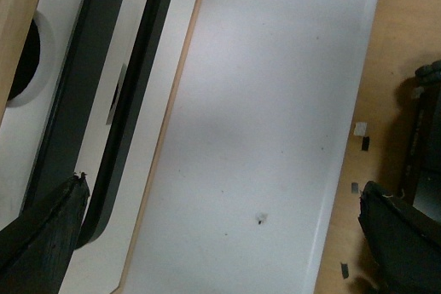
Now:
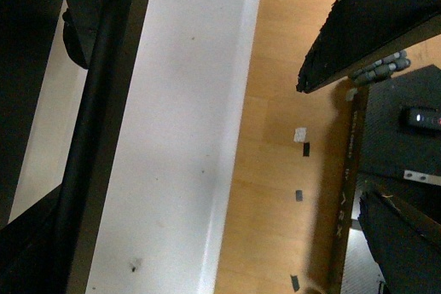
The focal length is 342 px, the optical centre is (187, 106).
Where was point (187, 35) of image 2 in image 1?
[312, 34]
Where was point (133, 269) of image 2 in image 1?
[259, 222]
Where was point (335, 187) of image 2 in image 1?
[393, 183]
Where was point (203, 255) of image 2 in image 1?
[320, 215]
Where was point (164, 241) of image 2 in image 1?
[286, 202]
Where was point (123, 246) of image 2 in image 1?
[251, 203]
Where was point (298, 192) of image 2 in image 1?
[354, 184]
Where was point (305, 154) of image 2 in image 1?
[364, 148]
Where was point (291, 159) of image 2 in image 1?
[349, 152]
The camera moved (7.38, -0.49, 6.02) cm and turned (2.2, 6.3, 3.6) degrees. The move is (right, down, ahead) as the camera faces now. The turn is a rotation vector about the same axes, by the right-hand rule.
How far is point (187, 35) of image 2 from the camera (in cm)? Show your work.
Same point in image 1: (312, 34)
Lens distortion: small
With the camera's turn undone = (312, 34) rotated by (-2.2, -6.3, -3.6) degrees = (266, 43)
Disparity in x = 266 - 187 = 79 px
Pixels from centre = 266 - 187 = 79 px
Depth = (focal length * move right - pixels from centre * move ahead) / disparity = (342 * 7.38 - 79 * 6.02) / 79 = (2523.96 - 475.58) / 79 = 2048.38 / 79 = 25.9 cm
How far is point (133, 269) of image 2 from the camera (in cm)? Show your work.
Same point in image 1: (259, 222)
Lens distortion: small
With the camera's turn undone = (259, 222) rotated by (-2.2, -6.3, -3.6) degrees = (229, 231)
Disparity in x = 229 - 133 = 96 px
Pixels from centre = 229 - 187 = 42 px
Depth = (focal length * move right - pixels from centre * move ahead) / disparity = (342 * 7.38 - 42 * 6.02) / 96 = (2523.96 - 252.84) / 96 = 2271.12 / 96 = 23.7 cm
